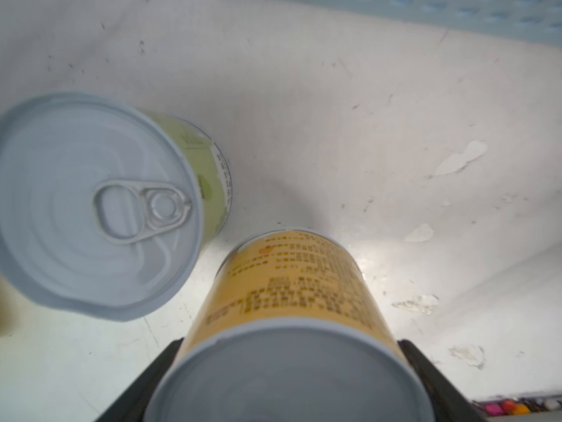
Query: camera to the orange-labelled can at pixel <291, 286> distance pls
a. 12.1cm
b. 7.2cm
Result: b
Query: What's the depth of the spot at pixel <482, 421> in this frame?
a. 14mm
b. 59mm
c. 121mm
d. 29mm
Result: b
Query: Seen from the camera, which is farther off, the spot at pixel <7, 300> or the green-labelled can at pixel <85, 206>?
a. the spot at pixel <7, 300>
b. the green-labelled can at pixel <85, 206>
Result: a
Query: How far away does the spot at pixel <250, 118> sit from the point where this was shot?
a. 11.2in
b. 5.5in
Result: b
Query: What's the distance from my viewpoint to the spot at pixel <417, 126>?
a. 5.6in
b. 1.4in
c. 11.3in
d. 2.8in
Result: a
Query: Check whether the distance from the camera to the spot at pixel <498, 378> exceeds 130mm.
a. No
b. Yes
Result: b
